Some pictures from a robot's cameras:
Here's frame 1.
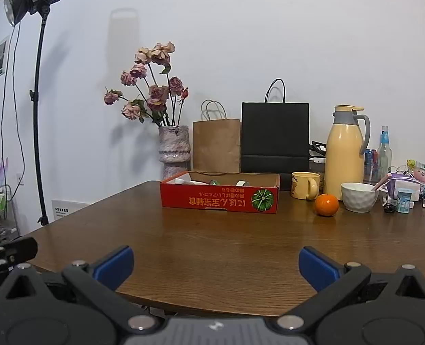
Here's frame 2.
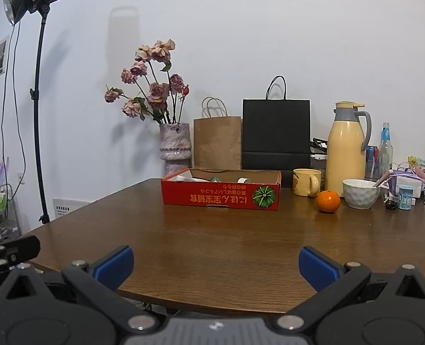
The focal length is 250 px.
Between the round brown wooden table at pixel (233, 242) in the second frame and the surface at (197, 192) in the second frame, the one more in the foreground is the round brown wooden table at pixel (233, 242) in the second frame.
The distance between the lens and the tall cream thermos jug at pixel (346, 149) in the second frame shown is 72.9 centimeters.
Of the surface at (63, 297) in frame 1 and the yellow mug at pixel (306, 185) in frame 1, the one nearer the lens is the surface at (63, 297) in frame 1.
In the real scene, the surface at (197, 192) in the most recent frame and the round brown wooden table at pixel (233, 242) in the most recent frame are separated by 25.5 centimeters, point to point.
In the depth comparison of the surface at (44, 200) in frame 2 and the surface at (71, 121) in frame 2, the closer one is the surface at (44, 200) in frame 2.
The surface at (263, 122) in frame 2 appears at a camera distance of 92.2 centimeters.
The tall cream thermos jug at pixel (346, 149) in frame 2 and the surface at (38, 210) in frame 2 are 184.3 centimeters apart.
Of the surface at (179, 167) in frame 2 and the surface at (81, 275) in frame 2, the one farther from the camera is the surface at (179, 167) in frame 2.
